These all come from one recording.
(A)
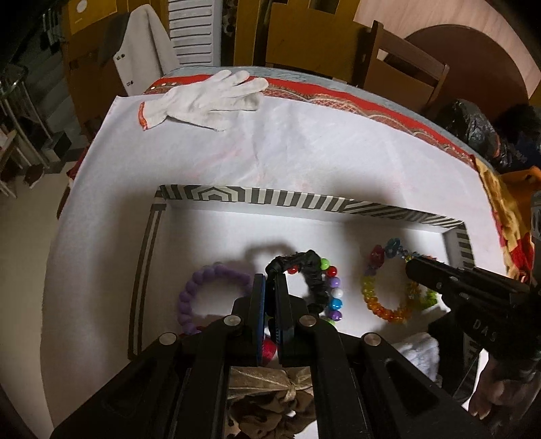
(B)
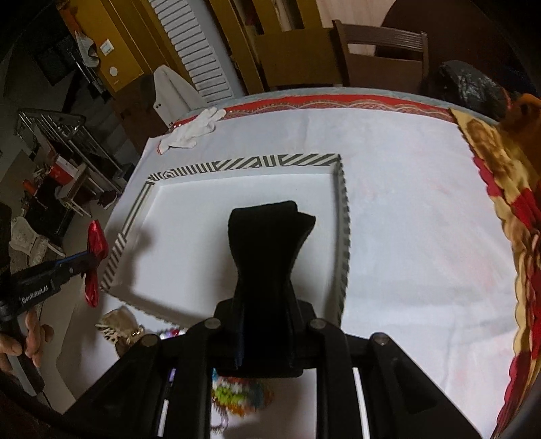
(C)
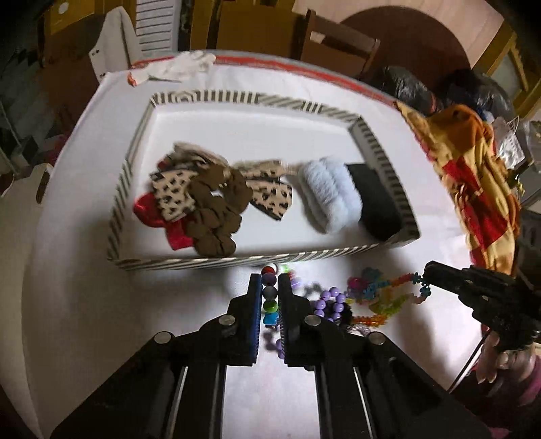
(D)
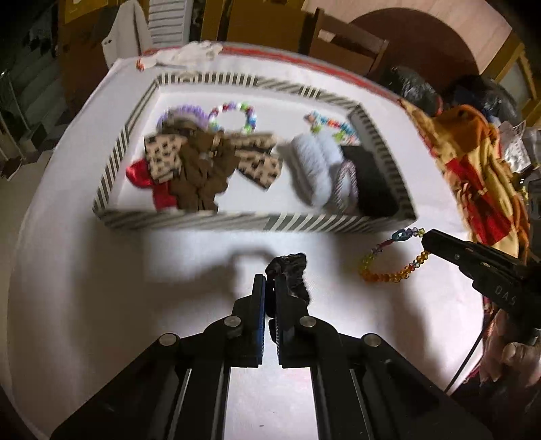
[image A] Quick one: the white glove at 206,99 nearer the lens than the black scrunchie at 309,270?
No
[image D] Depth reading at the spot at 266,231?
186mm
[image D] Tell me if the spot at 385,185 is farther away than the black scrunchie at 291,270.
Yes
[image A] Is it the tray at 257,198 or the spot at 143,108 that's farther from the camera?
The spot at 143,108
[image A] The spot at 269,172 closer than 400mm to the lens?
Yes
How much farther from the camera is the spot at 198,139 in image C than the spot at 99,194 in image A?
64mm
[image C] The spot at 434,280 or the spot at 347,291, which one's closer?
The spot at 434,280
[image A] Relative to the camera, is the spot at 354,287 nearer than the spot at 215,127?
Yes
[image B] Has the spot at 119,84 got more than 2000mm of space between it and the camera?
No
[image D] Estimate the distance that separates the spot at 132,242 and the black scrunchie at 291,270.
137mm
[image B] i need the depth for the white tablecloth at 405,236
197mm
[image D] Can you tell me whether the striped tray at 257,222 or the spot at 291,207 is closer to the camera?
The striped tray at 257,222
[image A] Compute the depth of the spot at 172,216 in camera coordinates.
164mm
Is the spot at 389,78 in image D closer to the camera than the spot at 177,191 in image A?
No
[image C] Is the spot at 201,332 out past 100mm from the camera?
No
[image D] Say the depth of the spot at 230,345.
71mm
